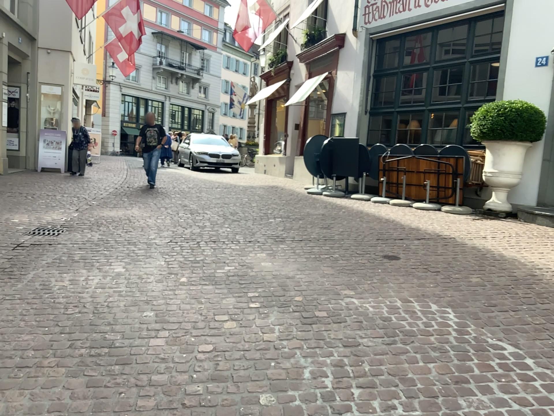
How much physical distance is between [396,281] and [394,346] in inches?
47.6

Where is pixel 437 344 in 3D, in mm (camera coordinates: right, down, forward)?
(980, 810, 2760)

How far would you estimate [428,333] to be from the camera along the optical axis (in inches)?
114

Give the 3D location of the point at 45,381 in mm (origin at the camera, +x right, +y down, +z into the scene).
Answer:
(-1145, 872, 2338)

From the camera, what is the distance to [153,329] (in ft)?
9.59

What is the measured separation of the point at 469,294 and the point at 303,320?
1415 mm

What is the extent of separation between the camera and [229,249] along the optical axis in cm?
480

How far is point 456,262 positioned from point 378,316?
1.70m

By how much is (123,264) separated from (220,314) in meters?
1.48

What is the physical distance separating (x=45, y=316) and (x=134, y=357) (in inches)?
35.0

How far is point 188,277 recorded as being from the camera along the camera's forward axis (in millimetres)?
3896

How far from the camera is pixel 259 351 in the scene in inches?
105

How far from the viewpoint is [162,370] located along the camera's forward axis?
8.06 feet

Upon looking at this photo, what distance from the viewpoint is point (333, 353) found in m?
2.65

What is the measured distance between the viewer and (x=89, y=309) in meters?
3.20

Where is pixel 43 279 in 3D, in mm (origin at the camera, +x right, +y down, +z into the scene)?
(-1861, 578, 3766)

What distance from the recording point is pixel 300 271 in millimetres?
4141
